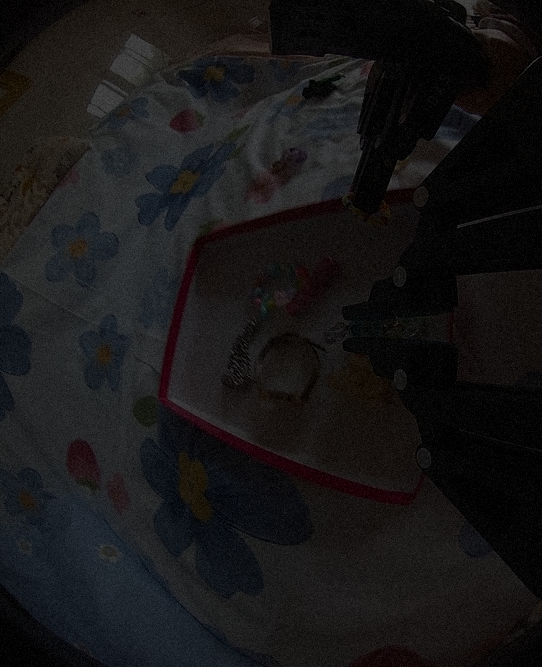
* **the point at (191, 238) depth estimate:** 41.3 cm.
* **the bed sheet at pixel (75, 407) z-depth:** 36.3 cm.
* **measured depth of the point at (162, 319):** 39.4 cm.
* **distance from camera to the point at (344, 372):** 16.7 cm.
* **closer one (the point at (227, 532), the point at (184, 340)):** The point at (227, 532).
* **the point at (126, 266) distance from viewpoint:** 46.0 cm.
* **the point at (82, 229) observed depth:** 39.5 cm.
